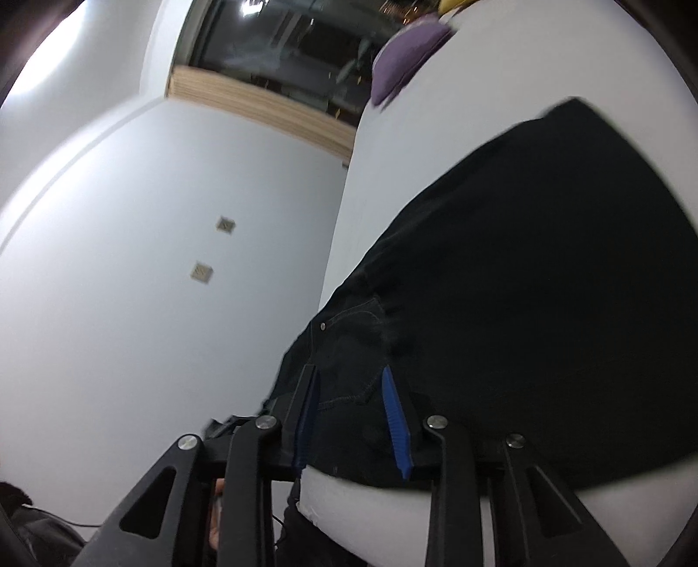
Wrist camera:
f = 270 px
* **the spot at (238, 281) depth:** 114.1 centimeters.
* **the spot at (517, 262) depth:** 13.2 centimeters.
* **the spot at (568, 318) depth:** 9.3 centimeters.
